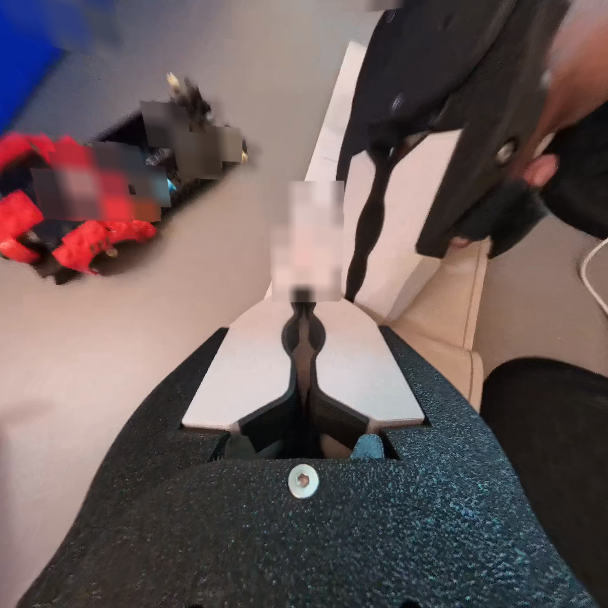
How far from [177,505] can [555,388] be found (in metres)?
0.185

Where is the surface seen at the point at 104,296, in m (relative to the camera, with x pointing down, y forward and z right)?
(-0.004, 0.137, -0.107)

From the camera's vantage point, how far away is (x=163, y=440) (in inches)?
2.40

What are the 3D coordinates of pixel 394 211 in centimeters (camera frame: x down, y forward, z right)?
(-3.8, 10.5, 3.7)

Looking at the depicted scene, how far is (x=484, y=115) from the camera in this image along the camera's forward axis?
75 mm

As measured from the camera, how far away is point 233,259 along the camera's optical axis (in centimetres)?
14.8

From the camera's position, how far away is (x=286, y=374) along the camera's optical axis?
7.7 centimetres

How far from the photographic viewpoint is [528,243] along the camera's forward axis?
0.172m

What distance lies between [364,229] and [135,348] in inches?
5.25

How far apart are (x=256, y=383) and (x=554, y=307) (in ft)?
0.659

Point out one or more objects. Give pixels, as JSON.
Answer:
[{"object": "blue bin", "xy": [26, 49]}, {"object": "white cable", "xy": [584, 271]}]

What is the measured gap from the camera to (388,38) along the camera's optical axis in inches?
4.20

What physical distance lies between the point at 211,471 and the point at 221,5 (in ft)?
0.899

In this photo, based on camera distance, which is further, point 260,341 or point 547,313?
point 547,313

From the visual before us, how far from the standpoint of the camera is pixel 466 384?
0.150 metres

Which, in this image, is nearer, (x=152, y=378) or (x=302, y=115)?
(x=152, y=378)

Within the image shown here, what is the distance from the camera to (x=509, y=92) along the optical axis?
0.228 ft

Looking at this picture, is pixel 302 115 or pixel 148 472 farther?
pixel 302 115
